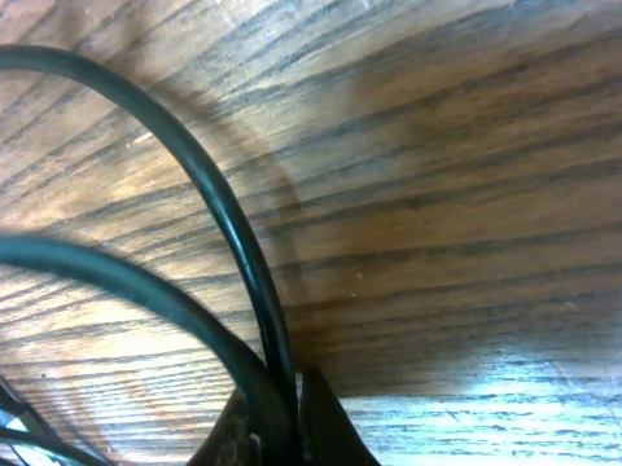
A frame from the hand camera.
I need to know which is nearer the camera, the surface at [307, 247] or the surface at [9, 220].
the surface at [307, 247]

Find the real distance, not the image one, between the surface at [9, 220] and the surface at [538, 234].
13.0 cm

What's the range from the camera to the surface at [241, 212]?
8.6 cm

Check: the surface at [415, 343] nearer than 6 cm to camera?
no

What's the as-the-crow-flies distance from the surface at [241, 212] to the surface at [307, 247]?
1.5 cm

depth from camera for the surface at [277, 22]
7.4 cm

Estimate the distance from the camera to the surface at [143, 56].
8.4 cm

